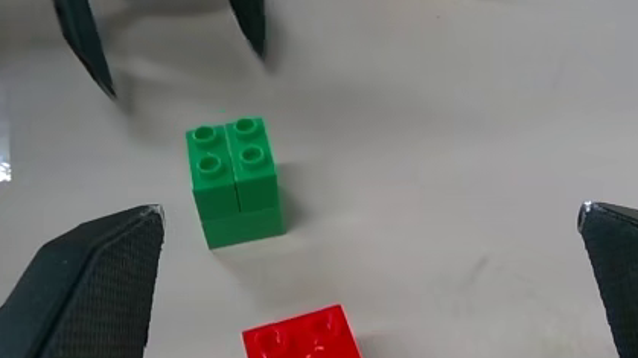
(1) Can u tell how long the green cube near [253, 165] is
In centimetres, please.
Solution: About 3.5 cm, I think.
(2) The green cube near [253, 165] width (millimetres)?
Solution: I'd put it at 14 mm.
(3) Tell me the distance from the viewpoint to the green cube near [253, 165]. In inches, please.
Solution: Depth: 8.4 in.
